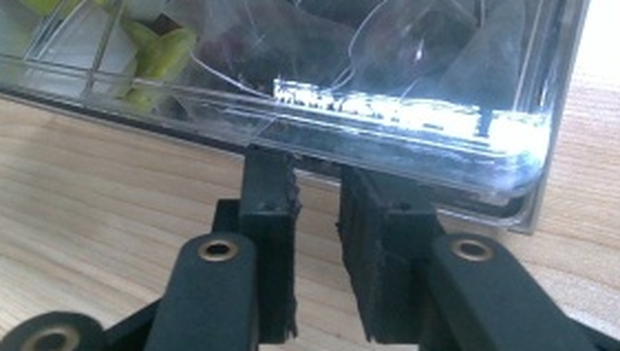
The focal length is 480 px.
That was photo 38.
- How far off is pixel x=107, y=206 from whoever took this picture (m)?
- roughly 0.222m
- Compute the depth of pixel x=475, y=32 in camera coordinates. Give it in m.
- roughly 0.115m
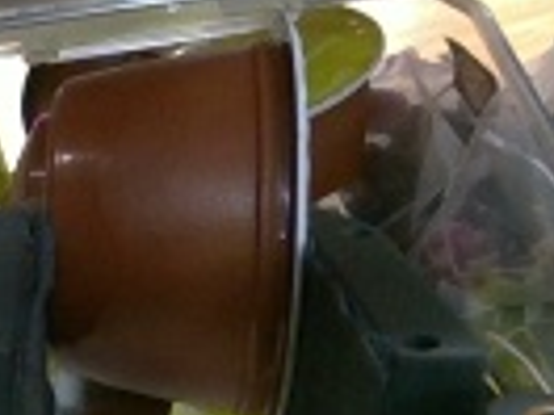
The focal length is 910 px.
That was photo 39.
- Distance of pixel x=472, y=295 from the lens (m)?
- roughly 0.202m
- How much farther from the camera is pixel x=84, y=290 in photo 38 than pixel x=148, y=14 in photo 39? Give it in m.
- 0.064m
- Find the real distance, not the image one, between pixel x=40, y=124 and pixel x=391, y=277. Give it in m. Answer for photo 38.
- roughly 0.263m
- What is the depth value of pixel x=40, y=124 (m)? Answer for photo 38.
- roughly 0.272m
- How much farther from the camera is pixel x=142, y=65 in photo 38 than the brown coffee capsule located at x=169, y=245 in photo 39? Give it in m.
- 0.104m
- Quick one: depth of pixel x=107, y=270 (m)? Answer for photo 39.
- roughly 0.095m
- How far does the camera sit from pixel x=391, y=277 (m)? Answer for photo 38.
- roughly 0.079m
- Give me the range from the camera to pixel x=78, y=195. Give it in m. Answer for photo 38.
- roughly 0.231m
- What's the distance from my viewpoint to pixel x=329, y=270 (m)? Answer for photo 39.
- roughly 0.091m
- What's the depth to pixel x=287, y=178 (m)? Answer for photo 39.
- roughly 0.097m
